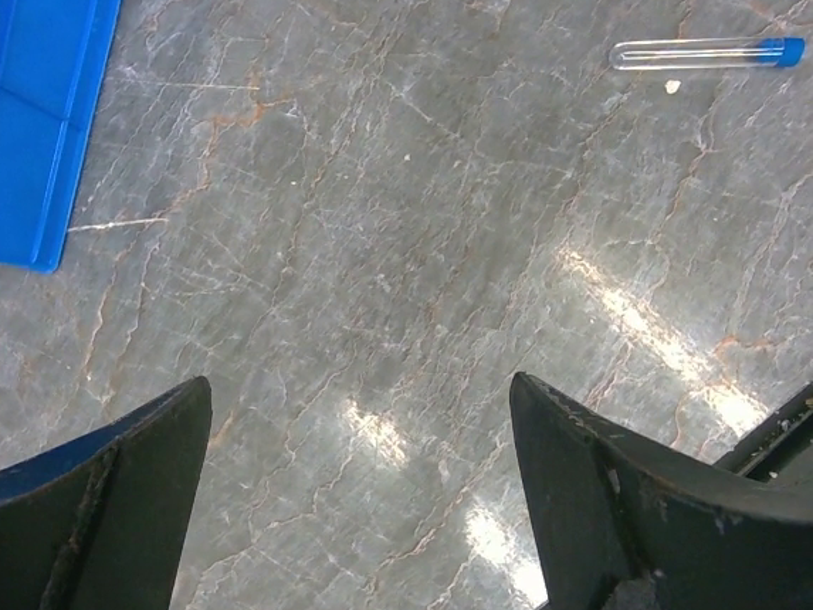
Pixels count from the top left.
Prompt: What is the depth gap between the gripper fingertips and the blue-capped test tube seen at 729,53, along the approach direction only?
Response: 19.3 centimeters

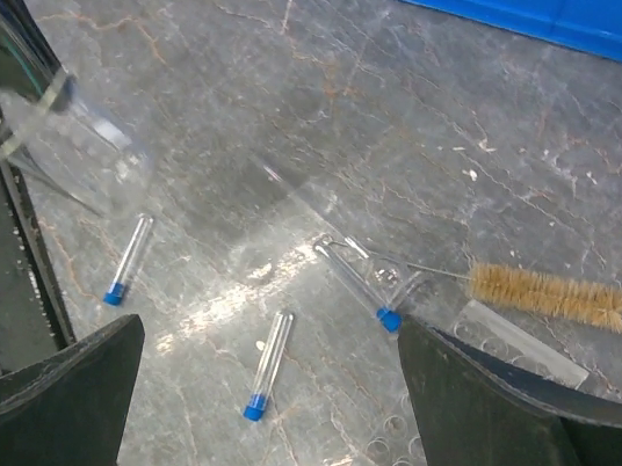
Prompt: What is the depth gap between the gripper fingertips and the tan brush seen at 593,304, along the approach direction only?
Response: 7.7 centimeters

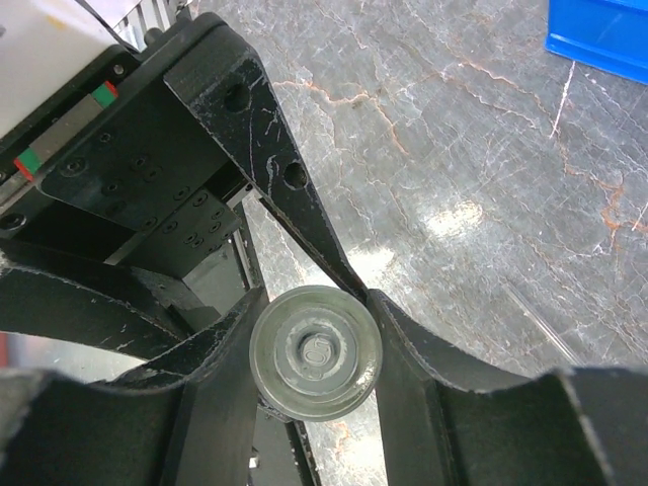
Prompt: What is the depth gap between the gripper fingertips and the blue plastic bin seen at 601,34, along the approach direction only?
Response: 19.9 centimeters

